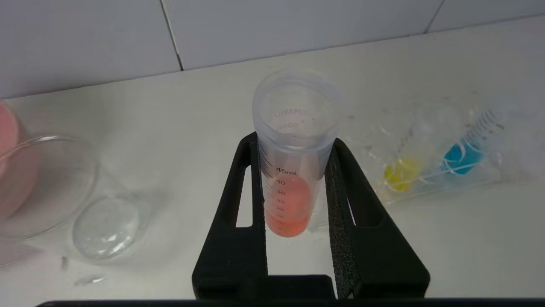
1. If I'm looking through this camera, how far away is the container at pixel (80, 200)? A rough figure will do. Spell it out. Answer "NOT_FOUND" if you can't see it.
twenty-nine centimetres
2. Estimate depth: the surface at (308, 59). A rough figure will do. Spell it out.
forty-one centimetres
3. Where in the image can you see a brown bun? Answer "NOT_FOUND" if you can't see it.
NOT_FOUND
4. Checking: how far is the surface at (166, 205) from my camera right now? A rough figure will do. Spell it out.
thirty centimetres
